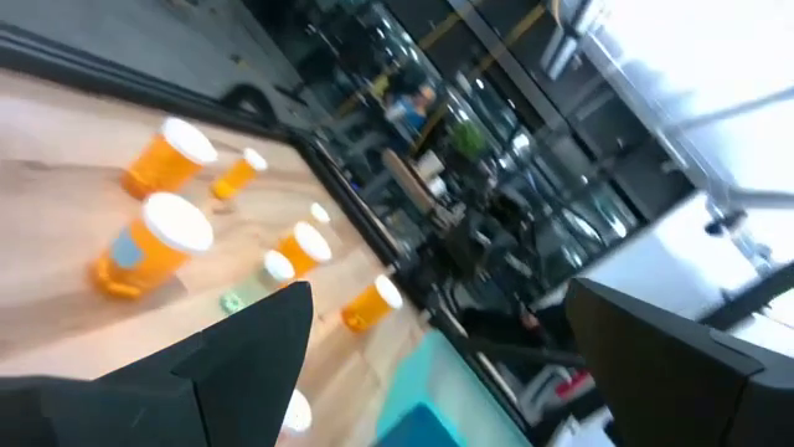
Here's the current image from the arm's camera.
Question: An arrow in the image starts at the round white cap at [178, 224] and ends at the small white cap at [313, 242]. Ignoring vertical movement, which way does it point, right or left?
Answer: right

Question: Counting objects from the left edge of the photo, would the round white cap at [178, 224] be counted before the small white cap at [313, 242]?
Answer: yes

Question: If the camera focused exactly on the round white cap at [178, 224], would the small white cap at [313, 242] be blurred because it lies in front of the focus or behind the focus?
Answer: behind the focus

